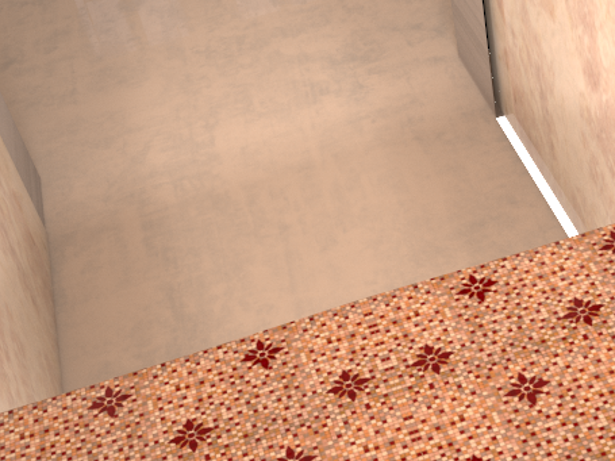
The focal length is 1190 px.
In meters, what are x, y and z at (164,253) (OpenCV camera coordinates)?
(-1.14, 0.19, 9.70)

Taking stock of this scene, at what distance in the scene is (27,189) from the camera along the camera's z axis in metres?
10.0

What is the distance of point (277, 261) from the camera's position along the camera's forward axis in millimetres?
9346

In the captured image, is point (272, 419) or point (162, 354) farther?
point (162, 354)

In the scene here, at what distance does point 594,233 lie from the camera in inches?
176

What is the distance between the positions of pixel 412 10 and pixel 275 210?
306 centimetres

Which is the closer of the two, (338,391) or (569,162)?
(338,391)

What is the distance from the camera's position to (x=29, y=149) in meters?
11.2

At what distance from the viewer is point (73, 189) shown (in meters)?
10.6

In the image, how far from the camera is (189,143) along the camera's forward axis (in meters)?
10.8

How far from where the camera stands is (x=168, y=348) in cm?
886

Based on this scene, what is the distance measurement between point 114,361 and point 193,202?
181cm

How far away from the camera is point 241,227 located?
9752 mm

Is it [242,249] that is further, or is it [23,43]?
[23,43]

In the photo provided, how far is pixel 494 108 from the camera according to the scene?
10.2 meters

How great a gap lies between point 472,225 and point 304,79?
276 centimetres

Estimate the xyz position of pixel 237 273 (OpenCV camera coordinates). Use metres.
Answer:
(-0.54, 0.34, 9.33)

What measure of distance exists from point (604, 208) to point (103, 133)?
16.7ft

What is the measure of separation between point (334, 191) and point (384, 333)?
5615 mm

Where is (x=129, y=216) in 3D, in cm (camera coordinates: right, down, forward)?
(-148, -10, 1017)

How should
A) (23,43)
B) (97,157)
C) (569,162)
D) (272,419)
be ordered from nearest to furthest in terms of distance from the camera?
1. (272,419)
2. (569,162)
3. (97,157)
4. (23,43)

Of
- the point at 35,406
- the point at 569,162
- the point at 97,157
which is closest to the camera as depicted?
the point at 35,406

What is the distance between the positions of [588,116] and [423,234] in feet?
6.22
